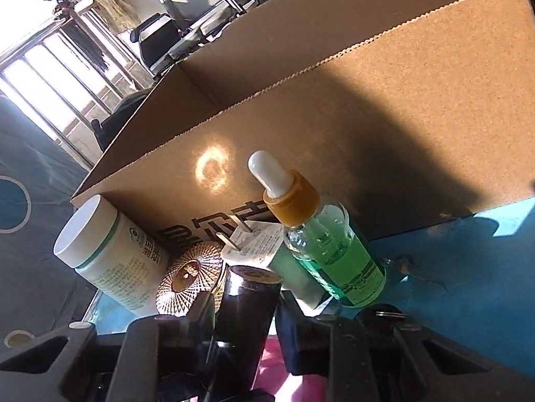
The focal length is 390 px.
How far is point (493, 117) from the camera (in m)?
0.133
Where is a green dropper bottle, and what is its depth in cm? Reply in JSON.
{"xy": [321, 237], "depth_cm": 16.6}
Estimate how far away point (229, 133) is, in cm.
18.1
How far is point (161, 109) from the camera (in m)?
0.374
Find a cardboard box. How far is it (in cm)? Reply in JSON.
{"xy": [370, 76], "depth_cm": 13.9}
